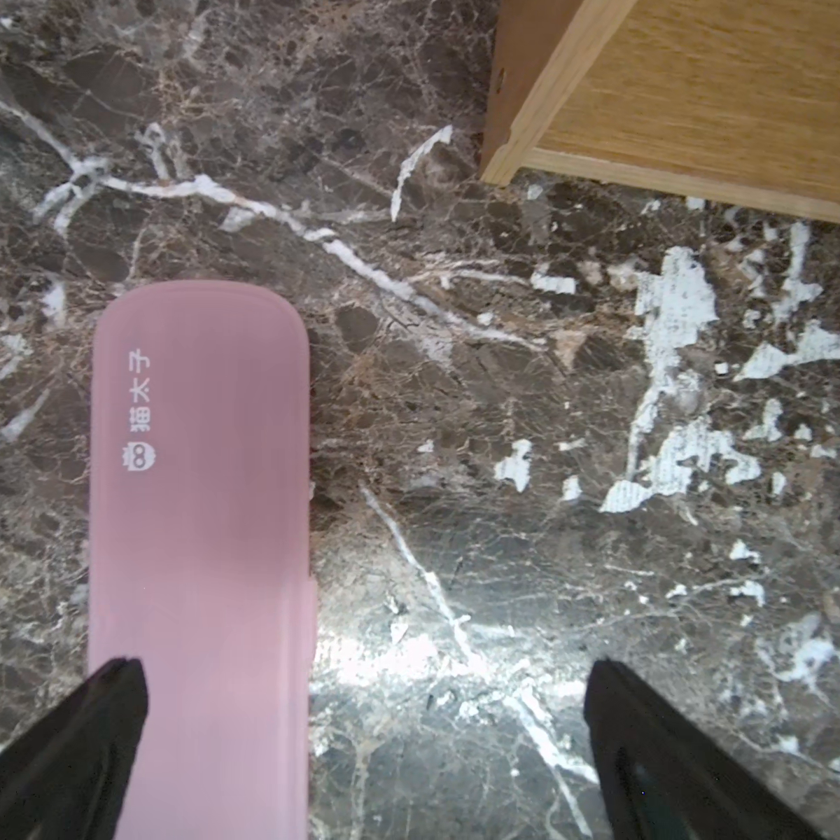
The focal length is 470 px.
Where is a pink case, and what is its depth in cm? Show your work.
Pixel: (204, 605)
Opposite edges: (90, 560), (307, 560)
Size in the image = 307 − 90 = 217 px
True size ≈ 7.3 cm
Depth = focal length × true size / size in the image = 470 × 7.3 / 217 = 15.8 cm
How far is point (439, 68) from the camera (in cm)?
18.7
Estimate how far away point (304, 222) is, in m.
0.184
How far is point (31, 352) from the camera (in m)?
0.178
